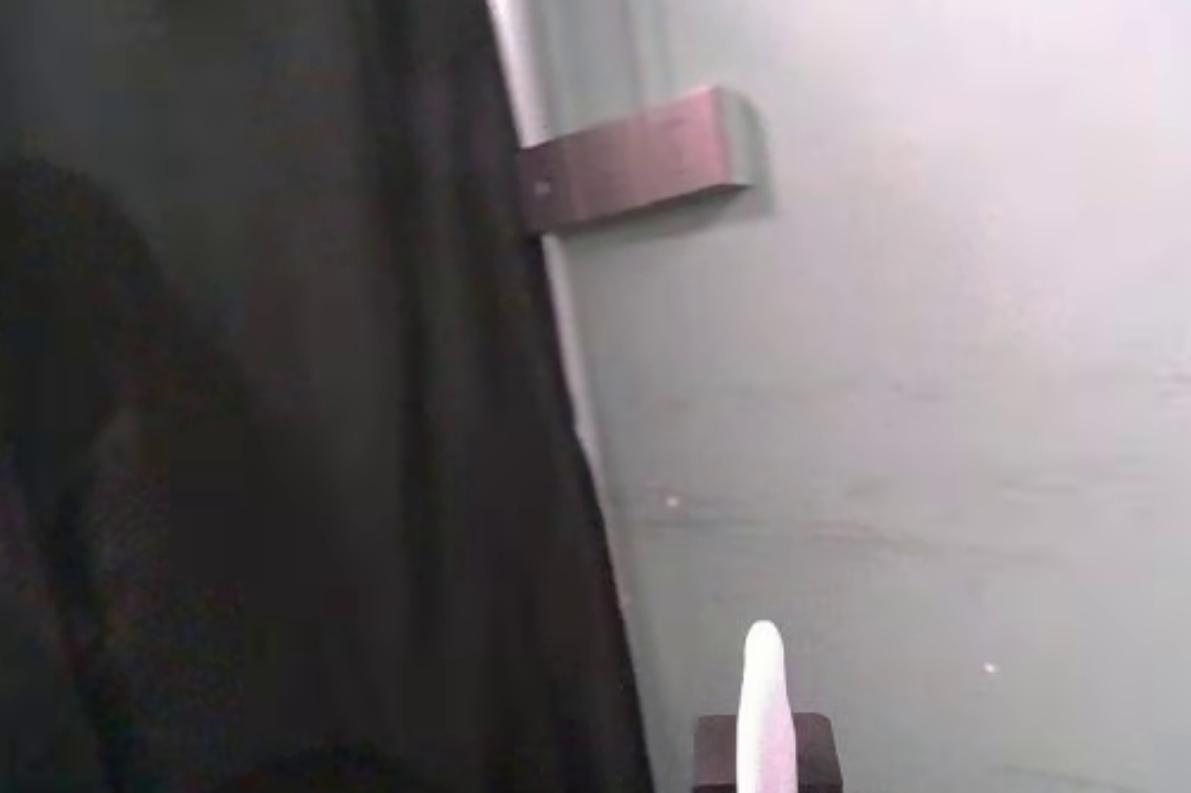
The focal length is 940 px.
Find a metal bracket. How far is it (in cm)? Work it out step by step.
Position in the image: (635, 162)
Endpoints: (628, 116), (651, 210)
Size in the image = sqrt((651 - 628)**2 + (210 - 116)**2) = 97 px
True size ~ 9.1 cm
Depth = focal length * true size / size in the image = 940 * 9.1 / 97 = 88.2 cm
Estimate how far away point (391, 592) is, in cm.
96.6
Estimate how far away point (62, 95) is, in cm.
78.8
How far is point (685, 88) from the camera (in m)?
0.884
